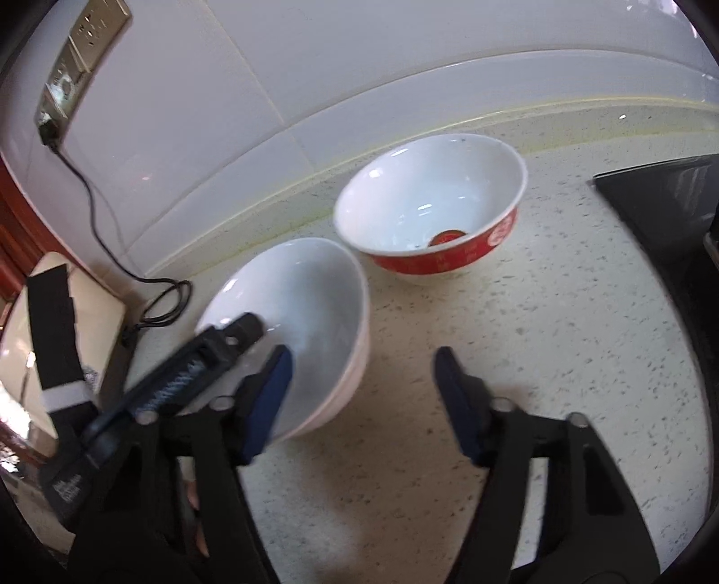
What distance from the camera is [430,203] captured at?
165mm

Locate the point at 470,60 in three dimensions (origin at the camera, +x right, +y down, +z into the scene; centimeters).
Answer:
(8.1, -16.8, 14.4)

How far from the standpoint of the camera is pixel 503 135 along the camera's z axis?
17.6 centimetres

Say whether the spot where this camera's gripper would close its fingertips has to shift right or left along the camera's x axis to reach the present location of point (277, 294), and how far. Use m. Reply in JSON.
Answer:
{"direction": "left", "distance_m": 0.050}

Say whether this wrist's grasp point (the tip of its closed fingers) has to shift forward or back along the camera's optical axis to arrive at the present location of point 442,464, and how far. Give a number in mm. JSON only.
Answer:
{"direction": "back", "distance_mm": 37}

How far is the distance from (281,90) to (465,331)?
212 millimetres

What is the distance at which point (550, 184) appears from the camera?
0.151 m

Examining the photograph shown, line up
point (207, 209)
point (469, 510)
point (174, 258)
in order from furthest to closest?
point (174, 258), point (207, 209), point (469, 510)

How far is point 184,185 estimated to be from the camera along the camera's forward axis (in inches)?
9.14

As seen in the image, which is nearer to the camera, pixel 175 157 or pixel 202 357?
pixel 202 357

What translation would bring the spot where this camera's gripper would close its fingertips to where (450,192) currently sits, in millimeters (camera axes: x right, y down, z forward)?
(53, -94, 30)

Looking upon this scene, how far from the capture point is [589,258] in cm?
11.2

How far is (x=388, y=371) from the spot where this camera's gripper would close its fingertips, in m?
0.013

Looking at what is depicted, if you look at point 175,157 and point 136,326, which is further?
point 136,326

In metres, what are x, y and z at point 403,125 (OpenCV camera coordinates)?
(0.033, -0.127, 0.193)

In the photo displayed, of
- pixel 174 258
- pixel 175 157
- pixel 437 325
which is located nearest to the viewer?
pixel 437 325

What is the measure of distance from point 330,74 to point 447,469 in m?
0.250

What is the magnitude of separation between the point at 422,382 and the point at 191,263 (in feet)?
1.016

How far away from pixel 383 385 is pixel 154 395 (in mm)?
102

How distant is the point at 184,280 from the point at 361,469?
33.3cm

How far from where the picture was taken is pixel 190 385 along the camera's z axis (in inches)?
3.59

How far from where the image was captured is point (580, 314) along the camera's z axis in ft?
0.330

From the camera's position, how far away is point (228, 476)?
44 millimetres

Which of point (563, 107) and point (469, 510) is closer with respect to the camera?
point (469, 510)

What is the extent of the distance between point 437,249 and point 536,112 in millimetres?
177

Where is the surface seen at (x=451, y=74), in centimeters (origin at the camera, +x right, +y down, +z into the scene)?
(6.7, -15.8, 15.5)

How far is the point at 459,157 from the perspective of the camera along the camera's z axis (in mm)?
147
